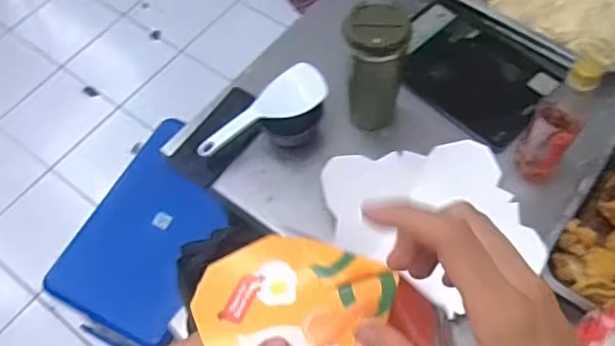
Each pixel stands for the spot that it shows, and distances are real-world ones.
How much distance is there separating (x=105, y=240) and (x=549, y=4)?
3.135ft

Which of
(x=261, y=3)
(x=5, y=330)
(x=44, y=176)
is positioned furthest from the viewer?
(x=261, y=3)

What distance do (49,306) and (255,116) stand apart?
3.677 ft

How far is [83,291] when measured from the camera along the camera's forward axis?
1.204 m

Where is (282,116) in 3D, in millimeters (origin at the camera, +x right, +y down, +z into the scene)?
(-34, -73, 764)

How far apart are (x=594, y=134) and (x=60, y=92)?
1673 millimetres

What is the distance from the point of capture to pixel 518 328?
0.255m

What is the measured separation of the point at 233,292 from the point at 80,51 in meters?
1.872

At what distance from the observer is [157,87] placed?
188.8cm

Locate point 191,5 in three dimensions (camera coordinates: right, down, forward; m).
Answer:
(-0.404, -0.578, 2.039)

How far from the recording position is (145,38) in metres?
2.006

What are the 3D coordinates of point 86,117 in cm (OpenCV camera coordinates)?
(-70.9, -17.4, 184.8)

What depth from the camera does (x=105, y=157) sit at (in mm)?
1782

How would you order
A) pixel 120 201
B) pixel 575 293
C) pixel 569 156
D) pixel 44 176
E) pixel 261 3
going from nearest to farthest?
pixel 575 293
pixel 569 156
pixel 120 201
pixel 44 176
pixel 261 3

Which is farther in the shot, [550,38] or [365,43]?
[550,38]

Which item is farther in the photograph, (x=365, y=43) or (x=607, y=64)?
(x=607, y=64)

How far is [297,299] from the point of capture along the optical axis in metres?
0.341

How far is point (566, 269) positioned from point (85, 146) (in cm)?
151.6

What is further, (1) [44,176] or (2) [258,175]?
(1) [44,176]

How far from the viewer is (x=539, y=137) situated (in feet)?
2.350

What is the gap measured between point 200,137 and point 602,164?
534mm

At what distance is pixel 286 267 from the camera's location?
0.353 meters

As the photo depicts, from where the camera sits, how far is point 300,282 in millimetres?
346
